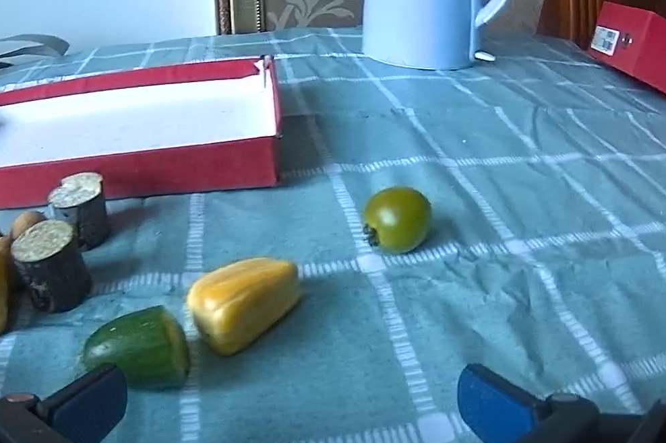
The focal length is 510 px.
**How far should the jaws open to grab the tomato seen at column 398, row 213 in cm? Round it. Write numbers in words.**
Three centimetres.

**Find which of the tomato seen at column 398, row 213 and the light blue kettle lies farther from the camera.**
The light blue kettle.

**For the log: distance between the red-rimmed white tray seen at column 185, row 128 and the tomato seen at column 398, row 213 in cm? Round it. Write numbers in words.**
Twenty-two centimetres.

